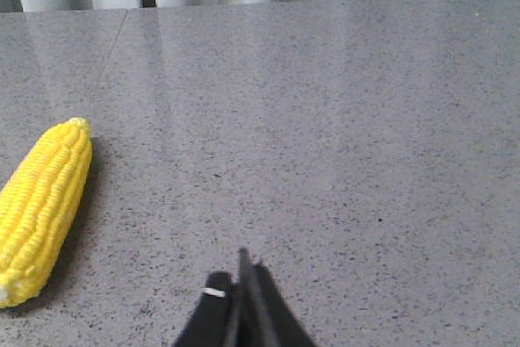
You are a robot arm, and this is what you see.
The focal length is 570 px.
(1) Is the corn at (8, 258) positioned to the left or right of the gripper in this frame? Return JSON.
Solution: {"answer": "left"}
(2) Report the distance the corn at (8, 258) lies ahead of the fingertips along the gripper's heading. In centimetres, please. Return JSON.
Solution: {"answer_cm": 17.7}
